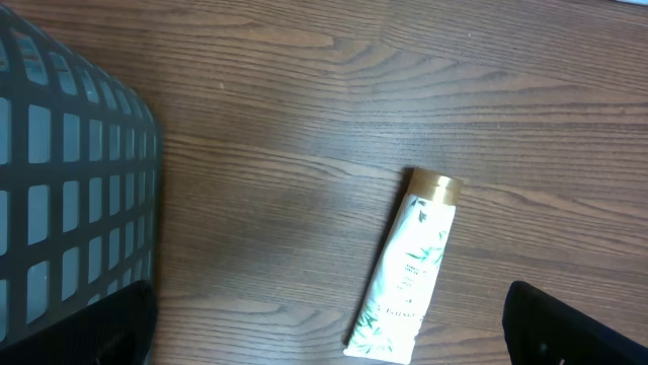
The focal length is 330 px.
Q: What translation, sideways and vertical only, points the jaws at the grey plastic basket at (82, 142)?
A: left: 132 millimetres, up: 14 millimetres
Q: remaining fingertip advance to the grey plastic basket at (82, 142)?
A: ~99 millimetres
